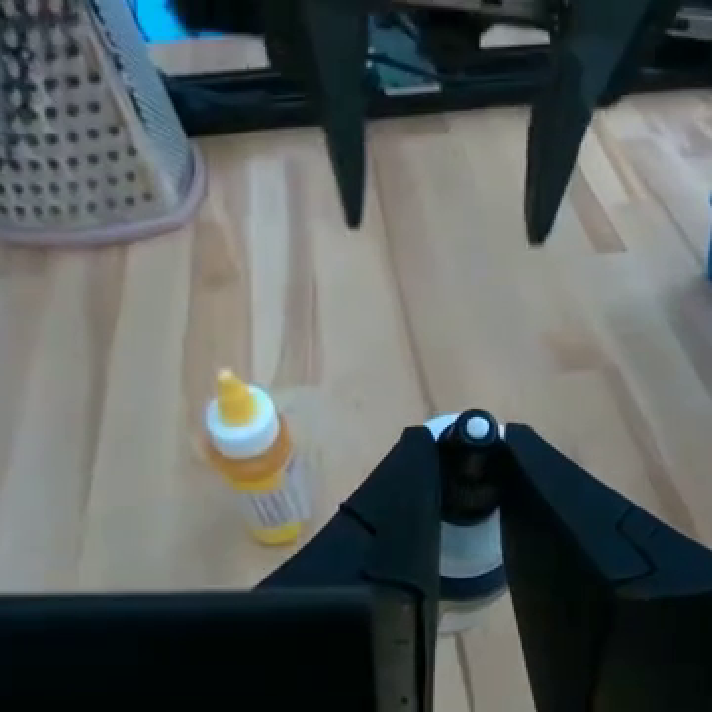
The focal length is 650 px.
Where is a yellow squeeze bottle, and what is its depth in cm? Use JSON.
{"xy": [250, 453], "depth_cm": 25.8}
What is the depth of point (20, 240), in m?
0.458
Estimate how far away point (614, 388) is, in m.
0.382
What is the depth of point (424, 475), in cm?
8.6
